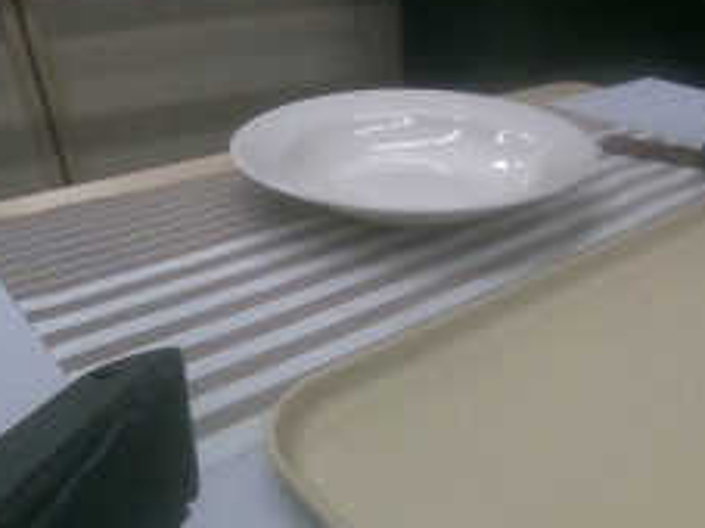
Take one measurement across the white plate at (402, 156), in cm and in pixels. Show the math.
Actual size ≈ 20.3 cm
Opposite edges: (234, 156), (597, 156)
Size in the image = 597 − 234 = 363 px
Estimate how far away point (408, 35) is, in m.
1.526
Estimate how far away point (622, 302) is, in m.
0.308
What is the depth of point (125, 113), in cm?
139.4
